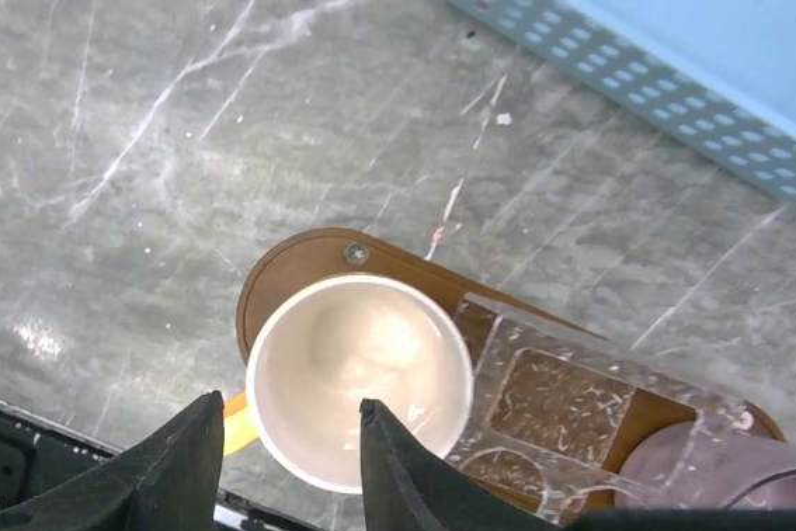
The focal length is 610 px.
What's the along-axis gap between the gripper tips and the blue basket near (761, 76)?
A. 222 mm
B. 332 mm
Answer: A.
Left or right of the claw is the blue basket?
A. left
B. right
Answer: B.
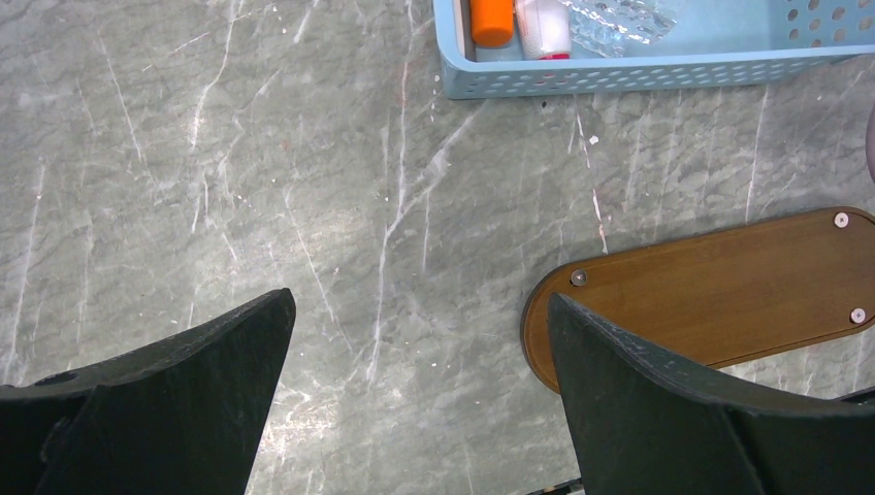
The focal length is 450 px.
What's the along-axis gap between the gripper tips and the white toothpaste?
A. 368 mm
B. 226 mm
Answer: B.
Left or right of the claw is the white toothpaste?
A. right
B. left
Answer: A.
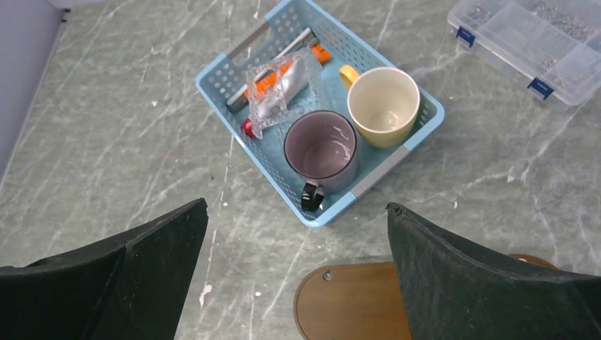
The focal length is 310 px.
What's the along-axis gap between the gripper tips and the blue basket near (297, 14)?
A. 134 mm
B. 413 mm
C. 235 mm
D. 724 mm
Answer: B.
